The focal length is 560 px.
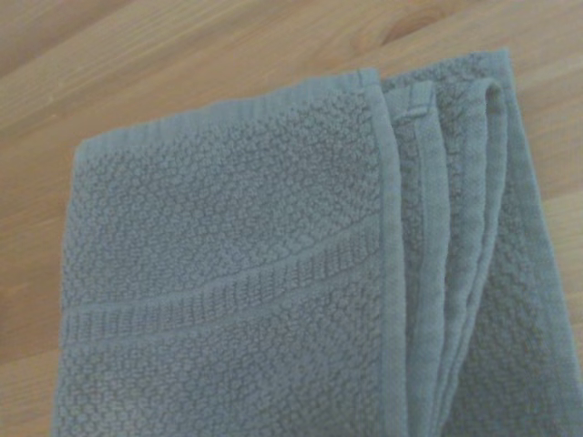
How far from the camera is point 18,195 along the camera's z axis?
296 mm

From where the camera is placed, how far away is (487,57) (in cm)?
19.3

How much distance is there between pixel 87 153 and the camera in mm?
246

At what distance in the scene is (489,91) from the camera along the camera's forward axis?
18.9 cm

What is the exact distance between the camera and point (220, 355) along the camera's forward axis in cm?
20.1

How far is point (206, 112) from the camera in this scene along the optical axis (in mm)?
228

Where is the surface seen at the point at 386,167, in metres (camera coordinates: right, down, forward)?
(0.033, -0.018, 0.191)

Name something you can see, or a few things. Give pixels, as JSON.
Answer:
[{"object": "towel", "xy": [237, 291]}]

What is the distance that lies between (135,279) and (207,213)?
0.130 feet

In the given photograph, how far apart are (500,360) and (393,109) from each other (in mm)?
91

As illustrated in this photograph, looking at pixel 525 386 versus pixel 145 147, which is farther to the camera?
pixel 145 147

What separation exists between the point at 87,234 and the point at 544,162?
177mm

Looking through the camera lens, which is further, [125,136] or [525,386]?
[125,136]

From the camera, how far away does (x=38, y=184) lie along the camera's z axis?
0.959 ft

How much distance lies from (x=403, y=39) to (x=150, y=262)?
0.132 meters

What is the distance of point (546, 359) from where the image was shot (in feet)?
0.553

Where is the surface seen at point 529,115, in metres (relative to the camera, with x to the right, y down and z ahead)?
(0.081, -0.036, 0.190)
